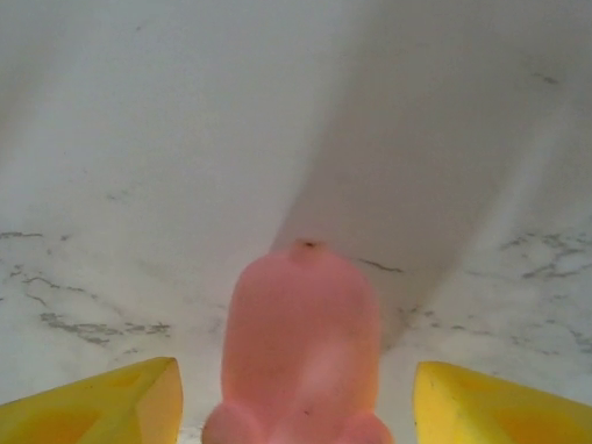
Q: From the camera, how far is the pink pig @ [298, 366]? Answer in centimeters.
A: I'd say 7.9 centimeters.
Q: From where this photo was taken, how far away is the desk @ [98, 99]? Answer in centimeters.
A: Roughly 10.0 centimeters.
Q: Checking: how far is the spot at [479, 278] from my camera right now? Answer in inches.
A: Roughly 4.1 inches.
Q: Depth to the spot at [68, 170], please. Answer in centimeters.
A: About 10.2 centimeters.
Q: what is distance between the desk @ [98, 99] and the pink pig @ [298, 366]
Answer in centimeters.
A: That's roughly 7.1 centimeters.
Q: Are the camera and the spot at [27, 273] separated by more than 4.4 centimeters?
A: yes
